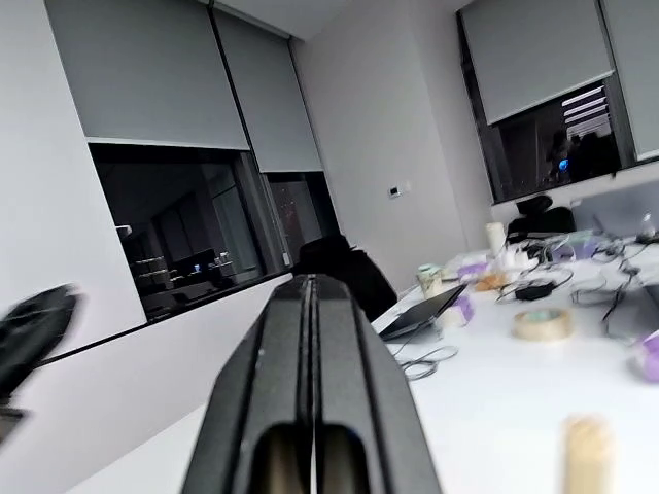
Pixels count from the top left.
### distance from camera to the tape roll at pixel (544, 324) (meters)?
0.71m

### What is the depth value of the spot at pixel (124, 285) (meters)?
1.35m

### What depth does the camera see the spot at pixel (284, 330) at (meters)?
0.07m

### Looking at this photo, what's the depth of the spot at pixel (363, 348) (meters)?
0.06m

